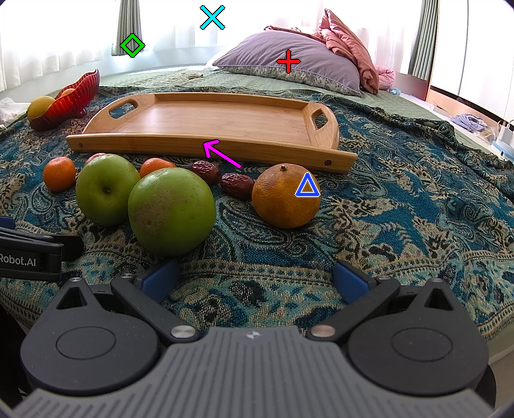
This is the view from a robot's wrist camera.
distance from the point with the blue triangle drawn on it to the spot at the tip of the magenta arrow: 13.2 centimeters.
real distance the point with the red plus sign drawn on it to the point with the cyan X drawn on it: 97.5 centimeters.
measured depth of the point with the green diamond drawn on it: 129.3 centimeters.
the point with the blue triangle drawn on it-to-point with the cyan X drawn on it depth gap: 114.0 centimeters.
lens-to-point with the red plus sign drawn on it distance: 85.4 centimeters.
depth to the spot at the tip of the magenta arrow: 24.6 centimeters.
